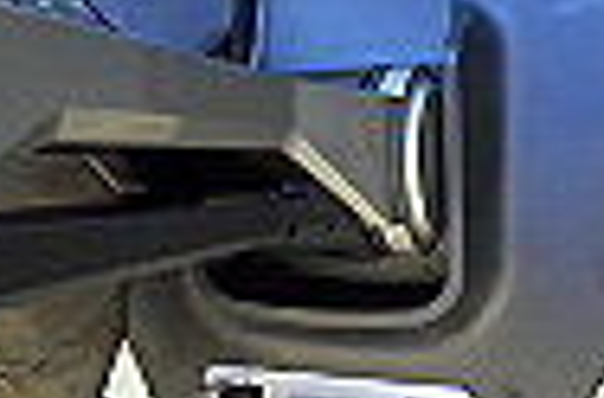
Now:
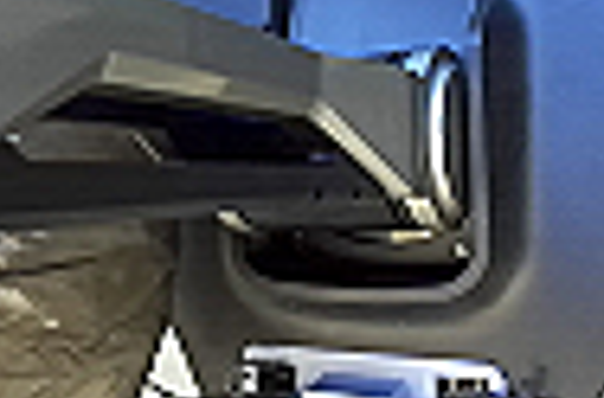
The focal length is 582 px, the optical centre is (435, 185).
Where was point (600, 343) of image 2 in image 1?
[575, 368]
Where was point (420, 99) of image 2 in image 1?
[395, 124]
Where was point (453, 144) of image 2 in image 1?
[427, 169]
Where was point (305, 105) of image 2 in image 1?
[278, 138]
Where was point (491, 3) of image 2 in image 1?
[469, 17]
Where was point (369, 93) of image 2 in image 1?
[344, 121]
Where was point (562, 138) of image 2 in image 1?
[538, 160]
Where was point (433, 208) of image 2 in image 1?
[408, 234]
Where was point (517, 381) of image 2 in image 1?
out of view
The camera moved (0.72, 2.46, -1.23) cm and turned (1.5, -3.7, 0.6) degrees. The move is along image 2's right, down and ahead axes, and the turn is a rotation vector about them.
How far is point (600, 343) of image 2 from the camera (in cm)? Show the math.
Same point in image 1: (575, 368)
Lens distortion: small
With the camera's turn undone = (575, 368) rotated by (-1.5, 3.7, -0.6) degrees = (619, 387)
Parallax in y = 387 - 343 = 44 px
Pixels from centre = 387 - 185 = 202 px
Depth = (focal length * move down - pixels from centre * move ahead) / parallax = (582 * 2.46 - 202 * (-1.23)) / 44 = (1431.72 - (-248.46)) / 44 = 1680.18 / 44 = 38.2 cm
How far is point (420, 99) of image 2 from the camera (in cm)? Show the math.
Same point in image 1: (395, 124)
Lens distortion: small
With the camera's turn undone = (395, 124) rotated by (-1.5, 3.7, -0.6) degrees = (432, 140)
Parallax in y = 140 - 99 = 41 px
Pixels from centre = 140 - 185 = -45 px
Depth = (focal length * move down - pixels from centre * move ahead) / parallax = (582 * 2.46 - (-45) * (-1.23)) / 41 = (1431.72 - 55.35) / 41 = 1376.37 / 41 = 33.6 cm
